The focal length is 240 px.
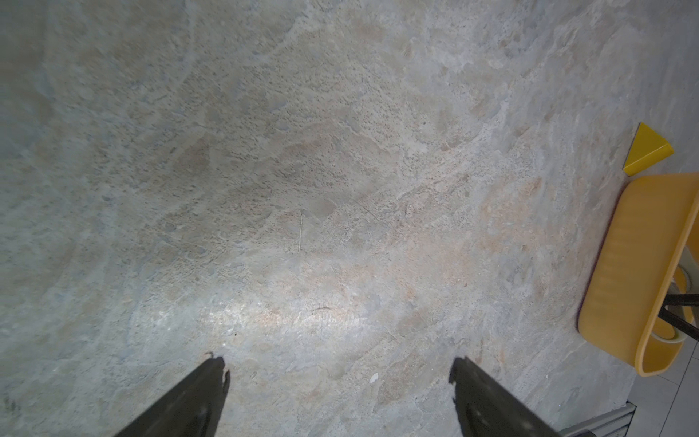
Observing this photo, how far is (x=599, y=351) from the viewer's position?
0.398 meters

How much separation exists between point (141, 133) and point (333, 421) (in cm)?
22.1

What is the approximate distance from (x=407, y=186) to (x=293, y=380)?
0.154 meters

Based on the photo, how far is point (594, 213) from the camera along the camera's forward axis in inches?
11.99

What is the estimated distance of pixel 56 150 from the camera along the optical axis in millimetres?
105

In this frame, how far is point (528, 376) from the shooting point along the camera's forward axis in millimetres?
314

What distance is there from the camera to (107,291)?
121 millimetres

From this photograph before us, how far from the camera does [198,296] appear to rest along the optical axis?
0.138 m

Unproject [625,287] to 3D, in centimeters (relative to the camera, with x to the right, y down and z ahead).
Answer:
(35.2, 6.7, 30.1)

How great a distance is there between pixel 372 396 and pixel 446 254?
13.0cm

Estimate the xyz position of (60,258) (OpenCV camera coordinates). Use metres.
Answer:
(-0.128, 0.012, 0.111)

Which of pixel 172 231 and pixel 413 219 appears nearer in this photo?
pixel 172 231

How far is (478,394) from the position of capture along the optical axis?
0.243 ft

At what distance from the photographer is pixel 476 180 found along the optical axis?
0.687ft

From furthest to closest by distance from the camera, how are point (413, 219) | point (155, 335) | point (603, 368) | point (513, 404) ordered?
point (603, 368) → point (413, 219) → point (155, 335) → point (513, 404)

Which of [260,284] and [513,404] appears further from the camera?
[260,284]

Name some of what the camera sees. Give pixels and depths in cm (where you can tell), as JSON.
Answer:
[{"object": "small yellow block", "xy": [646, 151]}, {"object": "box", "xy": [620, 272], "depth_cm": 30.8}]

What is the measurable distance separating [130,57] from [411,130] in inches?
6.19
